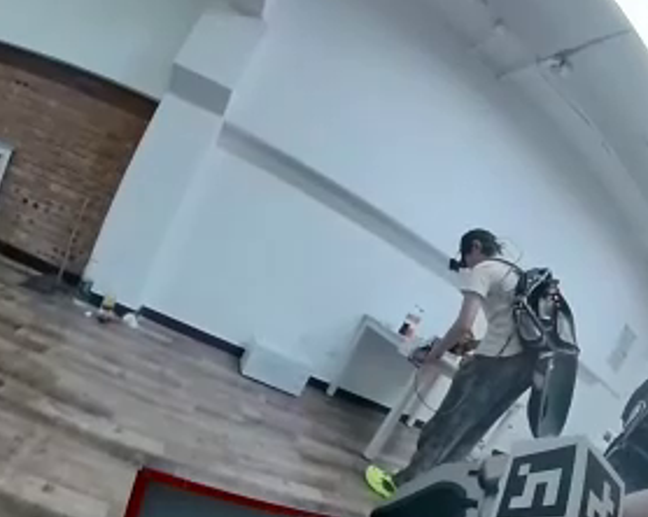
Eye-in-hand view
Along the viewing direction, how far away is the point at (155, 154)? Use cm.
roughly 221.0 centimetres

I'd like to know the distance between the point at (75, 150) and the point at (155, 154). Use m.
roughly 0.626 metres

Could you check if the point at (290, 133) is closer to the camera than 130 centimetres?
no

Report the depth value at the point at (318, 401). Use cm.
roughly 247.2 centimetres

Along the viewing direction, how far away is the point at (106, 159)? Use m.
roughly 2.270 metres

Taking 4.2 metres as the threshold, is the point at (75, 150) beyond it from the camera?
no

